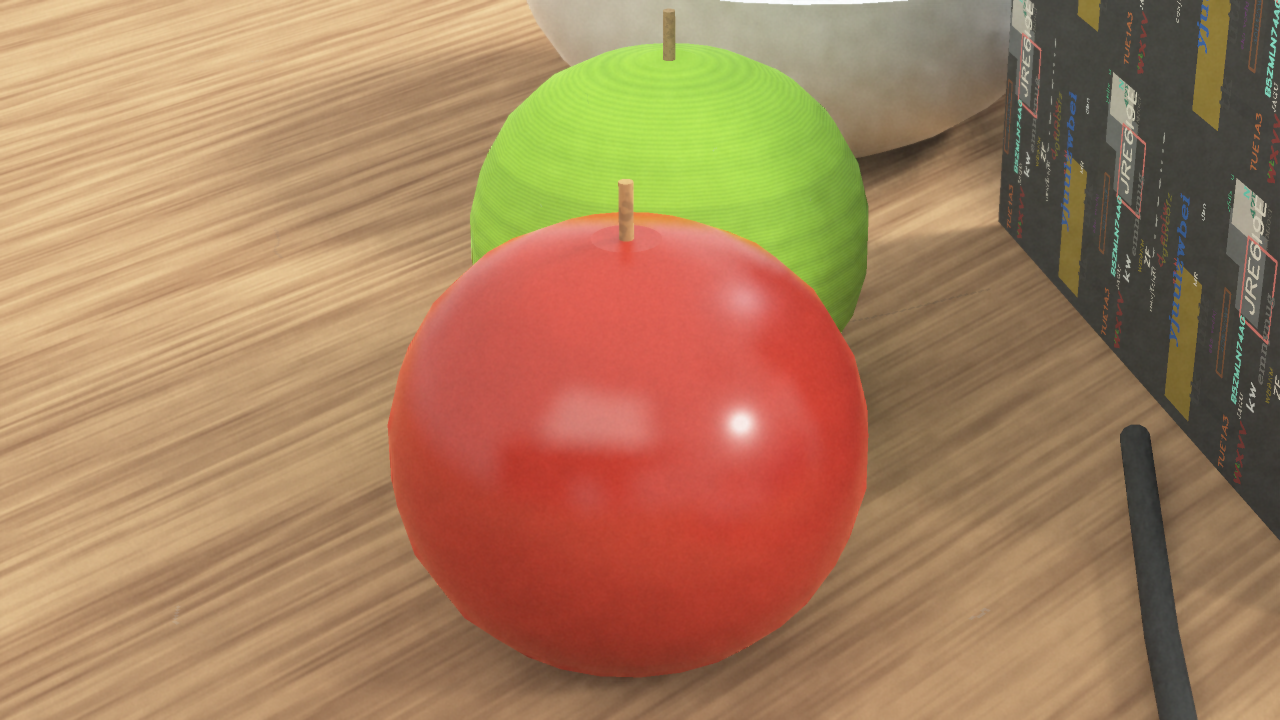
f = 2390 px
The point at (706, 208) is how far from the camera?
(A) 459 mm
(B) 867 mm
A

which is deeper the point at (1166, 689) or the point at (190, 242)
(A) the point at (190, 242)
(B) the point at (1166, 689)
A

Of the point at (163, 680) and the point at (1179, 212), which has the smaller depth?
(A) the point at (1179, 212)
(B) the point at (163, 680)
B

